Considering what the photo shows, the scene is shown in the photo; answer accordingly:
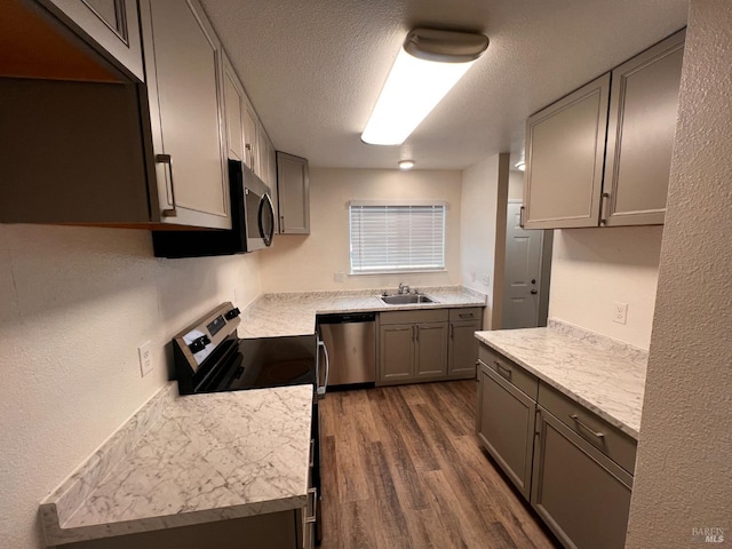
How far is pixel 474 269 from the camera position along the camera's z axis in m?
3.39

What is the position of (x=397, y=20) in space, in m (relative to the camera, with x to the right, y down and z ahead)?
(0.11, -0.91, 1.09)

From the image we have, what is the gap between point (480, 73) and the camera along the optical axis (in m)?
1.44

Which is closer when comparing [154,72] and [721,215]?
[721,215]

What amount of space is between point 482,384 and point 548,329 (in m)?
0.62

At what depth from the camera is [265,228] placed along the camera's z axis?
5.16 ft

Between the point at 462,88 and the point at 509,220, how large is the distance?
236 cm

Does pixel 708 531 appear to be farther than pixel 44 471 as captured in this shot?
No

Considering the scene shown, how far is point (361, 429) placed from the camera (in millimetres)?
2461

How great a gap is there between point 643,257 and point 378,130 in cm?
167

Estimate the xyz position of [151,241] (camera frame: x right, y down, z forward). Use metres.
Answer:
(-0.84, -0.13, 1.19)

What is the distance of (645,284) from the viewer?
1576 mm

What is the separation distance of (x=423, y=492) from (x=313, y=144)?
2.65 m

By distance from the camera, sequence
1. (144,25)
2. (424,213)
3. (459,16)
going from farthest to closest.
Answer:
1. (424,213)
2. (459,16)
3. (144,25)

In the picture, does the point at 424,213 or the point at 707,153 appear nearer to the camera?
the point at 707,153

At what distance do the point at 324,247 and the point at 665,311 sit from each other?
3.04 m

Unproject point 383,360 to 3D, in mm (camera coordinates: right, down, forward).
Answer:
(180, 877, 3082)

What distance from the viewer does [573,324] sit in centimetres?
202

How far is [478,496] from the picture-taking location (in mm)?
1815

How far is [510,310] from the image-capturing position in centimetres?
372

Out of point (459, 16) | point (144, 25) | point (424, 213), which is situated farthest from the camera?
point (424, 213)

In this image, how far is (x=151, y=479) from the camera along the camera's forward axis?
0.86 metres

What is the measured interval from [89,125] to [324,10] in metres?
0.85
